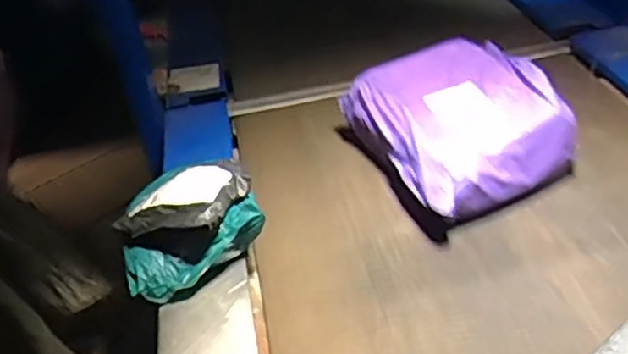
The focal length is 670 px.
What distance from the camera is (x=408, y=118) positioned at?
89.4 cm

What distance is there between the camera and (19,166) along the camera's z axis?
247.4cm

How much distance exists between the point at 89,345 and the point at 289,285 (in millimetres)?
1302

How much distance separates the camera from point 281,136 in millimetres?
1101

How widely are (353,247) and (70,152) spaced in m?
1.824

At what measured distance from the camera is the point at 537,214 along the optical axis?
2.727 ft

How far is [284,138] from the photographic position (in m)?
1.099

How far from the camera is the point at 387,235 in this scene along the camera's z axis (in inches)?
33.80

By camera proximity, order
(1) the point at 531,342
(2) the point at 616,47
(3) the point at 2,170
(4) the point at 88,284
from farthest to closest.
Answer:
(3) the point at 2,170
(4) the point at 88,284
(2) the point at 616,47
(1) the point at 531,342

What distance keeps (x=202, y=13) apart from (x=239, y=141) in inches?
24.06

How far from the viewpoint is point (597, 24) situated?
1083mm

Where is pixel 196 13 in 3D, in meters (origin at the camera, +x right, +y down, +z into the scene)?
(-0.286, -0.399, 1.626)

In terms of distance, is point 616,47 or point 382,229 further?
point 616,47

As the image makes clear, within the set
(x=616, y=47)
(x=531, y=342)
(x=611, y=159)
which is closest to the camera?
(x=531, y=342)

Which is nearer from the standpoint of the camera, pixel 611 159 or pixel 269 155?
pixel 611 159

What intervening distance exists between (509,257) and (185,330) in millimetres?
387

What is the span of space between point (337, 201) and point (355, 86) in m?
0.191

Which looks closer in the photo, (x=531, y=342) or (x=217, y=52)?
(x=531, y=342)

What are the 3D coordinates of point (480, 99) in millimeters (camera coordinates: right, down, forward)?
(231, -108, 929)

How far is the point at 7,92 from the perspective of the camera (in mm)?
2288

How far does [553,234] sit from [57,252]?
1101 mm

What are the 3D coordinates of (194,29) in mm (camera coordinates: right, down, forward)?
(-297, -366, 1655)

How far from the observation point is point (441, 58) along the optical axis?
3.293ft
